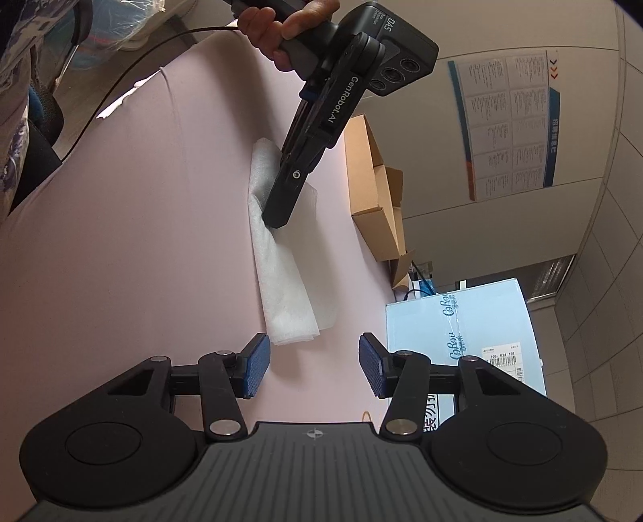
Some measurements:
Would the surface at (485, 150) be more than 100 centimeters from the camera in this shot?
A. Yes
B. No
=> A.
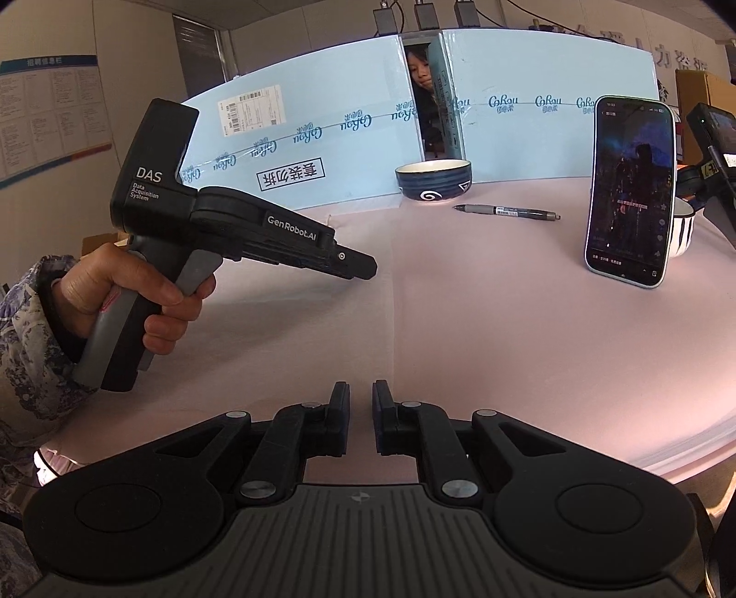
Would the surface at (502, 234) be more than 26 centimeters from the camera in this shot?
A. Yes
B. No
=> A.
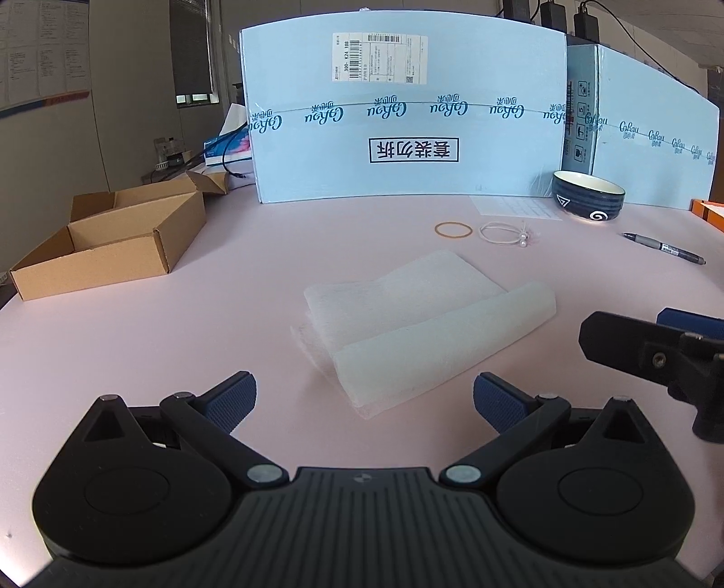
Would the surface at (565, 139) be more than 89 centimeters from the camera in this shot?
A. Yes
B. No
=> B.
